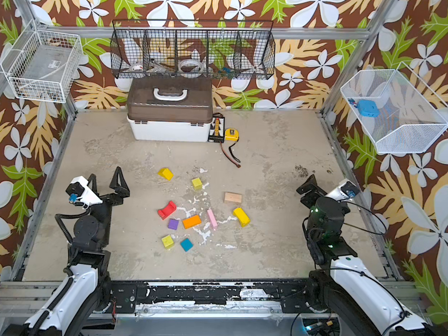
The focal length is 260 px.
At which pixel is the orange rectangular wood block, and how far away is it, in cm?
(189, 222), 89.6 cm
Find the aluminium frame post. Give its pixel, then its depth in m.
(381, 21), 0.905 m
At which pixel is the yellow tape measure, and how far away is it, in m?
(232, 134), 1.110 m
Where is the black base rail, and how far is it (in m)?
(286, 297), 0.759 m
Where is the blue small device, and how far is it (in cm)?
(369, 108), 87.7 cm
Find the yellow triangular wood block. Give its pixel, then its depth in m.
(164, 172), 1.004 m
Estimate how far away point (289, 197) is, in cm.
96.2
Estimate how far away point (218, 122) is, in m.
1.166
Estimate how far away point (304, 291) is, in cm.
75.4
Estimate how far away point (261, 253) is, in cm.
83.9
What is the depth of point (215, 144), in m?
1.109
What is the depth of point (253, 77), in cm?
111.3
